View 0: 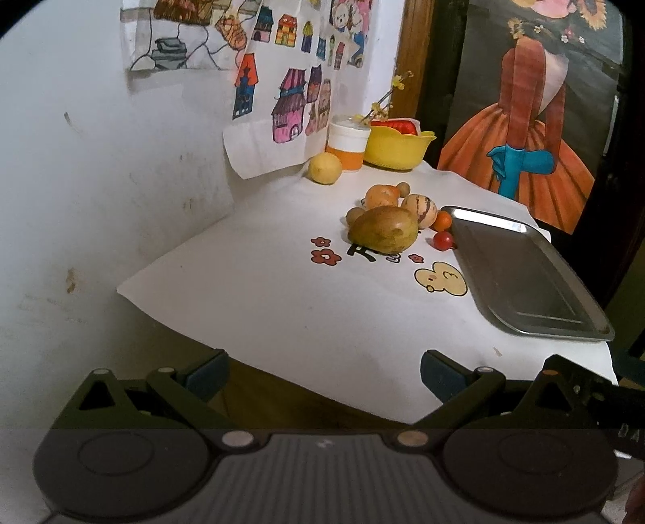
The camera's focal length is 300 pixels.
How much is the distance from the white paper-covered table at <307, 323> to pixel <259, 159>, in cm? 23.7 cm.
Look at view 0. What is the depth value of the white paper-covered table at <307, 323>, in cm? 22.7 cm.
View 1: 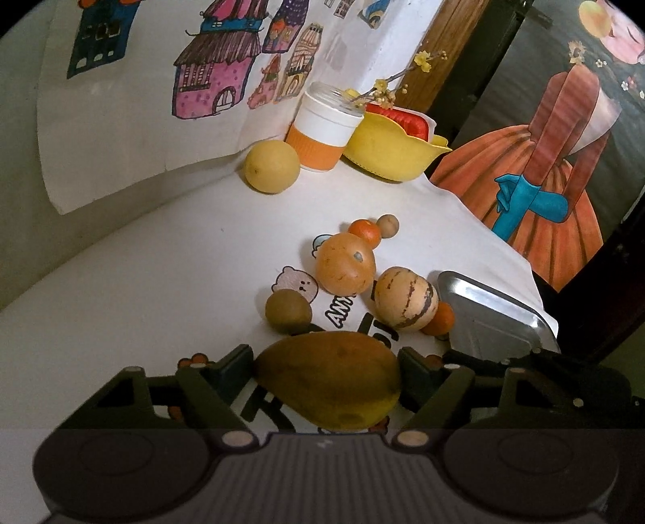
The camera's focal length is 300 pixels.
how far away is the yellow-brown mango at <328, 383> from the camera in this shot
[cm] 12.5 cm.
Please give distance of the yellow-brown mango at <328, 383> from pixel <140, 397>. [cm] 7.9 cm.
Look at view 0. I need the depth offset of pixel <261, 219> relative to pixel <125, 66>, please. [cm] 21.0 cm.
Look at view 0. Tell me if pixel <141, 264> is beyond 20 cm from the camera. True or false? True.
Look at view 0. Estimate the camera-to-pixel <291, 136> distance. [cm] 41.3 cm.
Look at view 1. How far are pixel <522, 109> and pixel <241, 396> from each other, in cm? 89.2 cm.
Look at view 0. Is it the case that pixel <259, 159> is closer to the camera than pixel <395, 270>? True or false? False.
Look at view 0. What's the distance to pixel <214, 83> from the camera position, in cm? 24.1 cm.
